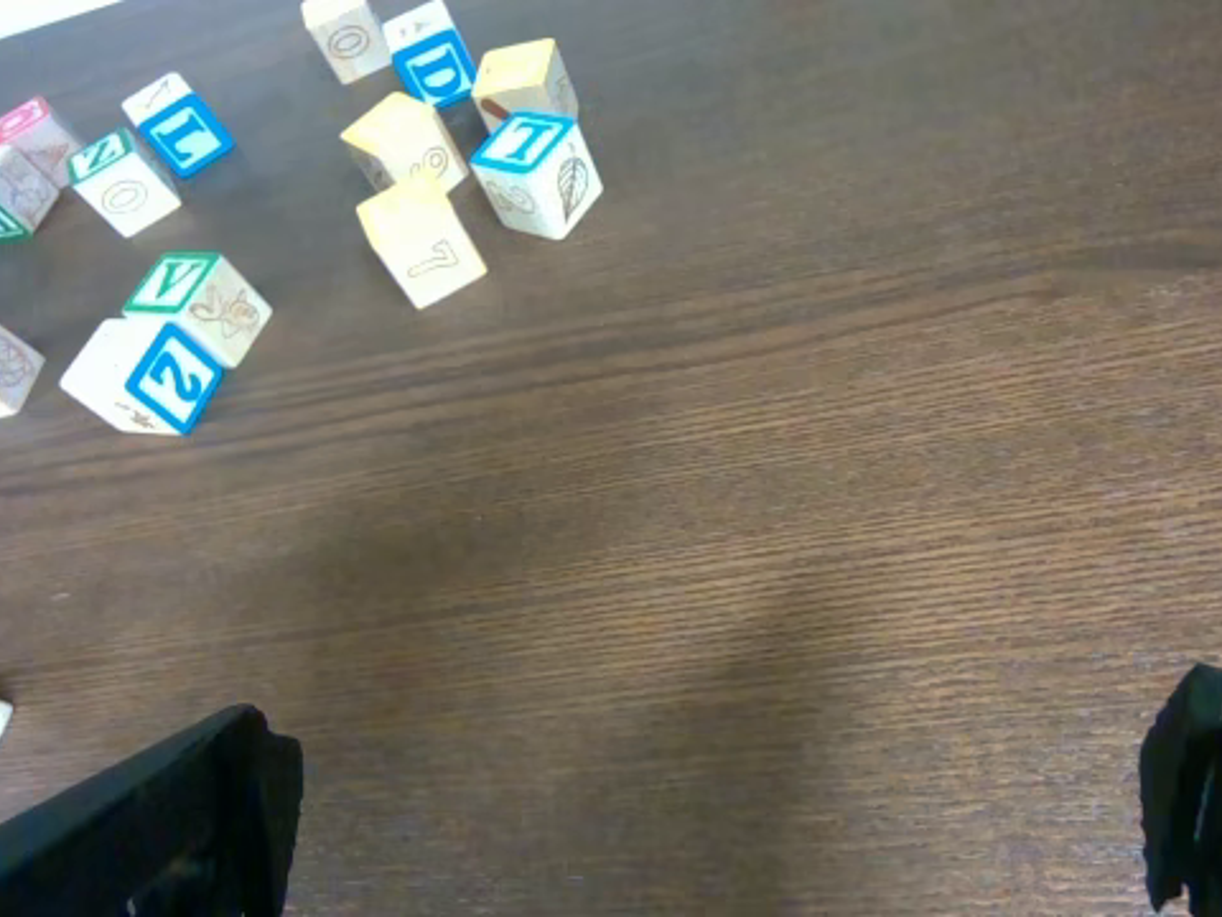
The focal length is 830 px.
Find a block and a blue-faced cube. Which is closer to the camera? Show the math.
Block: pixel (535, 166), depth ≈ 28.2 cm
Blue-faced cube: pixel (166, 110), depth ≈ 37.8 cm
Compare the depths: 28.2 < 37.8
Closer: block
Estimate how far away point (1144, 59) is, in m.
0.282
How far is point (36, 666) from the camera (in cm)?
25.5
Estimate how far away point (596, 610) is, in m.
0.219
